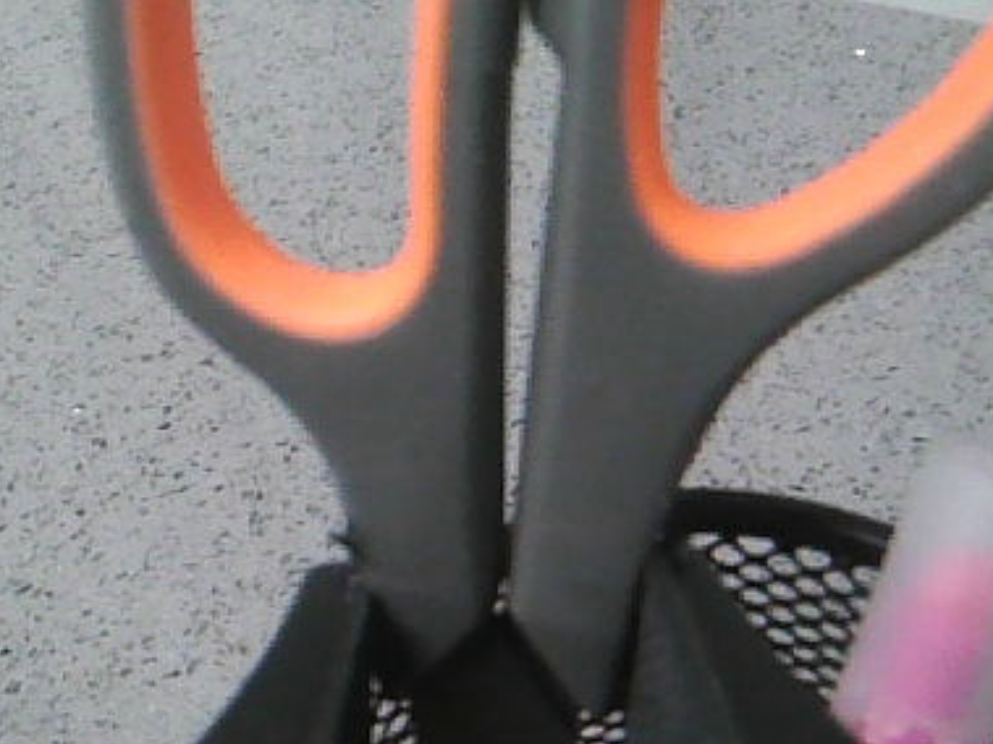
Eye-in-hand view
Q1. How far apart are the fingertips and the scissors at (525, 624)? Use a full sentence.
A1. The gap between the jaw tips and the scissors at (525, 624) is about 1.2 centimeters.

